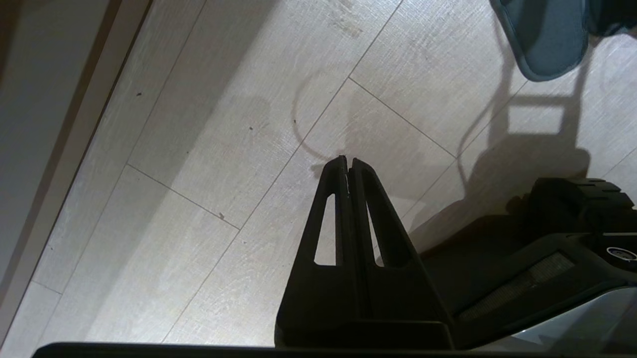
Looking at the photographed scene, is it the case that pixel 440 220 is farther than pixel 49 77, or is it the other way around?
pixel 440 220

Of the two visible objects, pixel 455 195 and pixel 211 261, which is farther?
pixel 211 261

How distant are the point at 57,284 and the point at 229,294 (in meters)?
0.301

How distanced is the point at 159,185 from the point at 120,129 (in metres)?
0.092

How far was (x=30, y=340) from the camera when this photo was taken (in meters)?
0.621

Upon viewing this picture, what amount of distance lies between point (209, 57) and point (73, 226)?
13.95 inches

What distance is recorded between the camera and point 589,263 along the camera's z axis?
264 millimetres

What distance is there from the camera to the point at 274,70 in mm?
411

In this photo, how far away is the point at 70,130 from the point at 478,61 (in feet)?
1.698

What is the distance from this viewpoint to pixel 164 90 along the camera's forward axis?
0.422 meters

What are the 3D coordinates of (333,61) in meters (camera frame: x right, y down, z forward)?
(0.019, -0.151, 0.406)

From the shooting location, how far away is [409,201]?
18.85 inches

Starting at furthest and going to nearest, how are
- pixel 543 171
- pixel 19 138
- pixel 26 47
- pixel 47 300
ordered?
pixel 47 300, pixel 543 171, pixel 19 138, pixel 26 47

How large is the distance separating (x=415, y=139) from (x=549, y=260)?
0.706 feet

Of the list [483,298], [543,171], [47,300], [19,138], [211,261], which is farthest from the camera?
[47,300]

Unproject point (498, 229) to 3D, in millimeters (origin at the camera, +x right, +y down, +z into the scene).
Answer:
(273, 72, 487)

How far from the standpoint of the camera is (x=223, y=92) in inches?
16.61

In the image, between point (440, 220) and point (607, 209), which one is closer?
point (607, 209)

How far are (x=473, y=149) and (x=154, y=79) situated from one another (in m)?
0.437

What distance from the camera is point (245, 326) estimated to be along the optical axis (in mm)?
576

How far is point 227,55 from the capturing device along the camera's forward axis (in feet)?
1.327

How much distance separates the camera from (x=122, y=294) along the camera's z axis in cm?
56.0

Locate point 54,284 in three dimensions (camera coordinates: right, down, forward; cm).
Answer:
(-45.8, 17.9, 55.9)
